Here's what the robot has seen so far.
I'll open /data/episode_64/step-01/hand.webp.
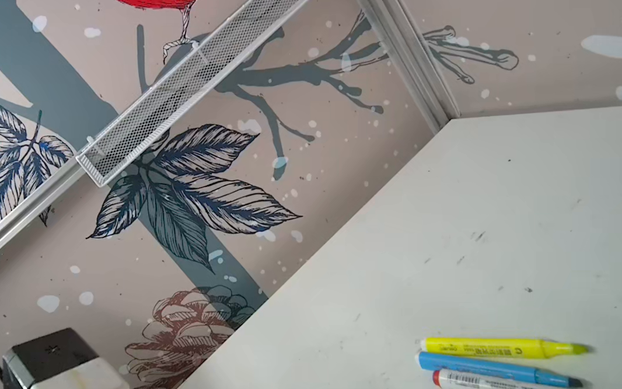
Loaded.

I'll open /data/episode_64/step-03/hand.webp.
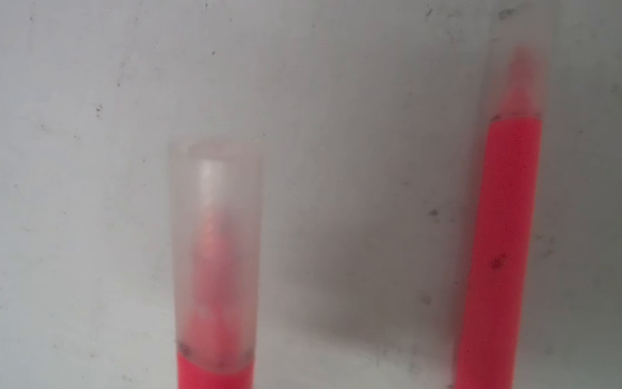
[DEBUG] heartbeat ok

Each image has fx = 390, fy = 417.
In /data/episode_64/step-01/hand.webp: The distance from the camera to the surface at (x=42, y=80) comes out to 537 mm.
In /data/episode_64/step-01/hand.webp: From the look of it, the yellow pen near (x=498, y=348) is 380 mm from the camera.
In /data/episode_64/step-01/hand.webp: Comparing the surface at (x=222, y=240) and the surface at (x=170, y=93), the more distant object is the surface at (x=222, y=240).
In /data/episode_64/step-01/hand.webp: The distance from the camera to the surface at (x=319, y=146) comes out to 751 mm.
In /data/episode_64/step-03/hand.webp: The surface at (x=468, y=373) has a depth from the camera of 138 mm.
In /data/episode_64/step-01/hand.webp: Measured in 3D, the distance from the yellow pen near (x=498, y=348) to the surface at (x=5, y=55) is 701 mm.
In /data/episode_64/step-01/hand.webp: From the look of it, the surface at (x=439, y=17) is 715 mm from the camera.
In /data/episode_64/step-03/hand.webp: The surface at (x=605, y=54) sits 169 mm from the camera.
